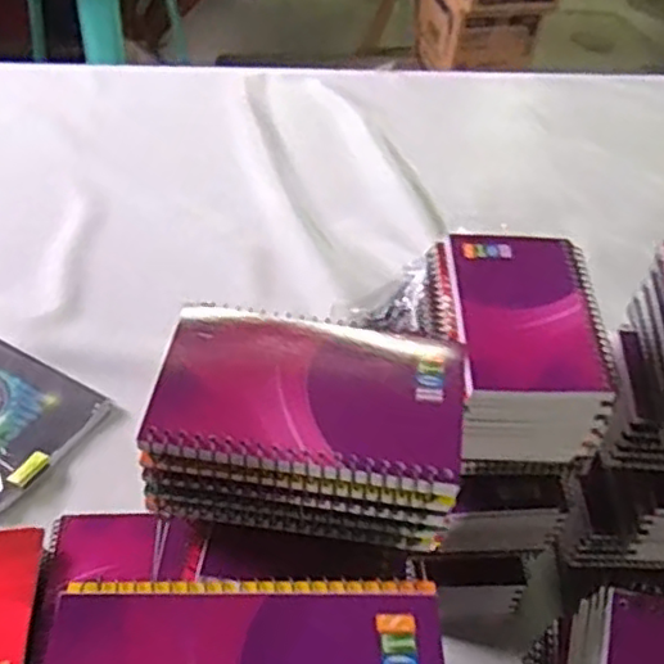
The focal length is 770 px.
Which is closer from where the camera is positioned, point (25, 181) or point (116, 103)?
point (25, 181)

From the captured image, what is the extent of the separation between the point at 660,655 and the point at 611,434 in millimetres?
227

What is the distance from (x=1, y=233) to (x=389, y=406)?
0.700 meters

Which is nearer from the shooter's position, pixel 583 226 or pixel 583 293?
pixel 583 293

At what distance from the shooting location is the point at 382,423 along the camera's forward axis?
12.90 inches

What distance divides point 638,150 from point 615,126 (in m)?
0.052

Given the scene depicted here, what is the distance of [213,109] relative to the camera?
1.101 metres

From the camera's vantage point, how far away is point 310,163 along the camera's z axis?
1.059m

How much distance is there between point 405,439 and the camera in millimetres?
323

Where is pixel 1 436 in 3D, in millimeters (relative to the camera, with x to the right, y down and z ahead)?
(-303, 99, 706)

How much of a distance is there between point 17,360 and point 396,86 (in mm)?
692

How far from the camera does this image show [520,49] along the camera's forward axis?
2246 mm

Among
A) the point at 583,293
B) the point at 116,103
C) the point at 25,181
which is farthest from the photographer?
the point at 116,103

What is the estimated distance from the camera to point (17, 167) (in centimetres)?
97.0

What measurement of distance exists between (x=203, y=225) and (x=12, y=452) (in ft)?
1.225

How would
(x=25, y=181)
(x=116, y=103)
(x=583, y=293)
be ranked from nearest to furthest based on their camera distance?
(x=583, y=293) → (x=25, y=181) → (x=116, y=103)

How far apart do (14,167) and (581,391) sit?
2.586 ft

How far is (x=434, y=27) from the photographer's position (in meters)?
2.303

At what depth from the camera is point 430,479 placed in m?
0.301

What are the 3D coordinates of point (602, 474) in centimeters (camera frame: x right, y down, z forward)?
(20.2, 10.8, 56.0)

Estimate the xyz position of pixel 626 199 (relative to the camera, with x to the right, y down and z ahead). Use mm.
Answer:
(397, -170, 1072)

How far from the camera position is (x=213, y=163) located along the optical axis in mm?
1028
